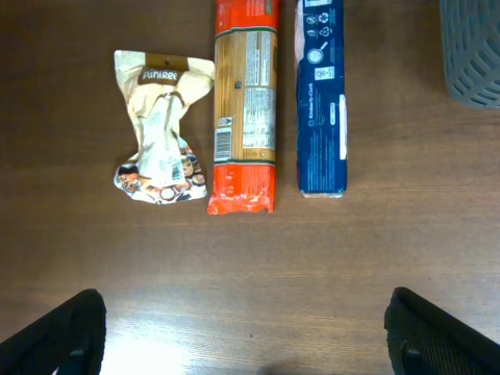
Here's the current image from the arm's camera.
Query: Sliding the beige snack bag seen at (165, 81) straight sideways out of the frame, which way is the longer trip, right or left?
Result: right
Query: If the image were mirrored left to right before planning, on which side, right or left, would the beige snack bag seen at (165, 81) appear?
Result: right
